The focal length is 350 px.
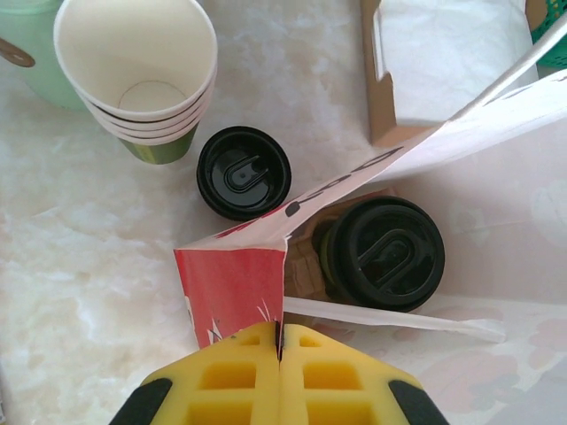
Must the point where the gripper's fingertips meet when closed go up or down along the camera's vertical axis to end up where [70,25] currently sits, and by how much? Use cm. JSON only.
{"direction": "up", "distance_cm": 14.2}

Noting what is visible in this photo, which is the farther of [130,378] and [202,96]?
[130,378]

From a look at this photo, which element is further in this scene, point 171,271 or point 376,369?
point 171,271

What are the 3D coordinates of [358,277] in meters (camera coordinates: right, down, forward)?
(0.054, 0.041, 0.232)

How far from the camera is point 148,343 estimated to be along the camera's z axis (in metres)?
0.318

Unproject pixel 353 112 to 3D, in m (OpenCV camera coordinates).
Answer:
(0.089, -0.121, 0.407)

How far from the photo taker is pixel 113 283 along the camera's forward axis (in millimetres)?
318

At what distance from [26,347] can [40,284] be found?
0.053 metres

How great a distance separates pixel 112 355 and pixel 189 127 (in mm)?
216

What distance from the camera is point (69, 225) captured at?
31.6cm

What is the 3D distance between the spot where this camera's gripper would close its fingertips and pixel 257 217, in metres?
0.245

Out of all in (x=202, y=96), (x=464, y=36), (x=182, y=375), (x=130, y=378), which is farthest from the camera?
(x=464, y=36)

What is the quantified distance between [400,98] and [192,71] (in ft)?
0.734

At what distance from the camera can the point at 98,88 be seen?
24.4 centimetres

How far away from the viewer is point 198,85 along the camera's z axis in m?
0.274

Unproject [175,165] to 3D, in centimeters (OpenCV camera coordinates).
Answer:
(-10.1, -5.0, 34.7)

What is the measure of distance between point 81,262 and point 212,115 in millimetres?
190

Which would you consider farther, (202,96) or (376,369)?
(202,96)

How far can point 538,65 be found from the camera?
487mm

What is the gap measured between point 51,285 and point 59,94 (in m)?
0.168

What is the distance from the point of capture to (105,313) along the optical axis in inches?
12.33

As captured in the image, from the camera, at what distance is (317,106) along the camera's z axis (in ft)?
1.299

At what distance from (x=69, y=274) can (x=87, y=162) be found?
0.345ft

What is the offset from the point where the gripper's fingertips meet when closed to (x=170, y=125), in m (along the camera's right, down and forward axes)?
(-0.069, -0.092, 0.129)

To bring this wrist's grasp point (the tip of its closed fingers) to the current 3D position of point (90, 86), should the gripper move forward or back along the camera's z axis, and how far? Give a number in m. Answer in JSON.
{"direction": "forward", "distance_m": 0.133}

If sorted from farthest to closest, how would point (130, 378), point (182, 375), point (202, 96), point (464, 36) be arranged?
point (464, 36) > point (130, 378) > point (202, 96) > point (182, 375)

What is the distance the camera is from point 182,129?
9.59 inches
